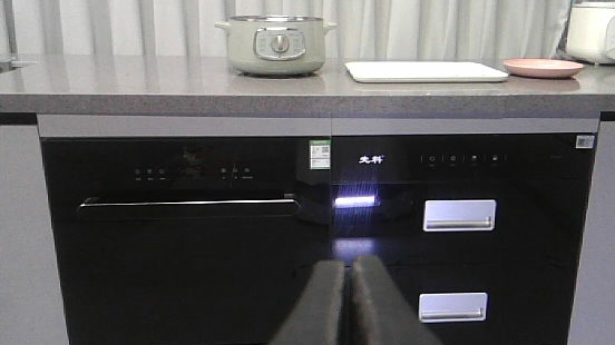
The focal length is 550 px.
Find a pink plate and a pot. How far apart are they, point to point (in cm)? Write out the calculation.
Pink plate: pixel (536, 68), depth: about 134.9 cm
Pot: pixel (281, 46), depth: about 127.5 cm
Difference in the image plane: about 61.7 cm
Depth difference = 134.9 - 127.5 = 7.4 cm
Distance = sqrt(difference in the image plane^2 + depth difference^2) = sqrt(61.7^2 + 7.4^2) = 62.1 cm
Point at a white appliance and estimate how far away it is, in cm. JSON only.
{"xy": [609, 30], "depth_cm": 157.2}
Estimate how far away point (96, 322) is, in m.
1.234
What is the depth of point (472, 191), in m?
1.237
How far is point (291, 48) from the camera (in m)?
1.286
